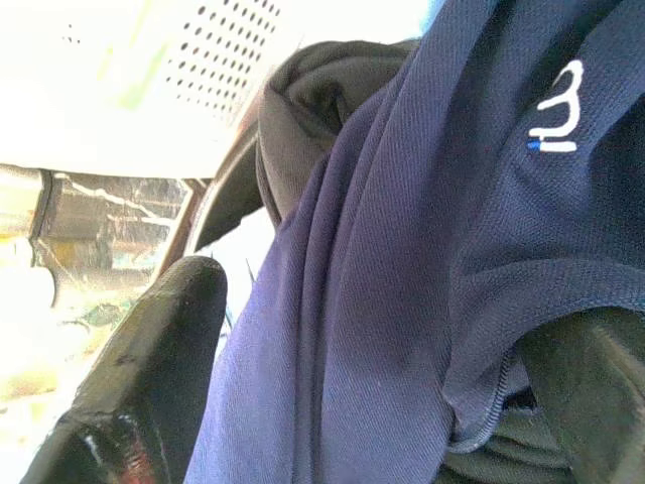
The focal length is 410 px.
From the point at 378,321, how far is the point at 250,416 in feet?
0.200

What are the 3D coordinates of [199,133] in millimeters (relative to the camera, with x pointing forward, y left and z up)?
(241, 74, 63)

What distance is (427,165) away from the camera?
0.102 meters

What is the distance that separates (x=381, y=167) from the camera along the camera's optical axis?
0.345 feet

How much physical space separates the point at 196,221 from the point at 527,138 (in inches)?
9.45

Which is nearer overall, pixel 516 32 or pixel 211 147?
pixel 516 32

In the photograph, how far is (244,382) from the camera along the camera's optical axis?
14.1cm

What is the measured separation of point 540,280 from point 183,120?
0.205 meters

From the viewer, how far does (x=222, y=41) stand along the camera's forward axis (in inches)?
7.91

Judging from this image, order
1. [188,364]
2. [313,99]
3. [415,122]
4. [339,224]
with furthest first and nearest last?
[313,99]
[339,224]
[415,122]
[188,364]

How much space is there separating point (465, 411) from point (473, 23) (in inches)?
3.57

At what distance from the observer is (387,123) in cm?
10.7

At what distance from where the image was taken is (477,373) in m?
0.085

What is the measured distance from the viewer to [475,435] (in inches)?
4.08

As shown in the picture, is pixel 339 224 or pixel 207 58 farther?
pixel 207 58

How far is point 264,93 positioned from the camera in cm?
16.5

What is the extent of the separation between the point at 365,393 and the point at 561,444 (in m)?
0.049

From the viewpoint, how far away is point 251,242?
25.3 cm

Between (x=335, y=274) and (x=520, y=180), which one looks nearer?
(x=520, y=180)

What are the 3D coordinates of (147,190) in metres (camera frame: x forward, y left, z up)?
(0.436, 0.188, 0.054)

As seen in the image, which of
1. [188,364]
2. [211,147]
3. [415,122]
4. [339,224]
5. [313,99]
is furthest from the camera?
[211,147]

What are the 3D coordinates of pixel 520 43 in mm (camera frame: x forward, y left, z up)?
(91, -44, 44)

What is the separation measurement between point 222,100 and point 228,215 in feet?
0.261
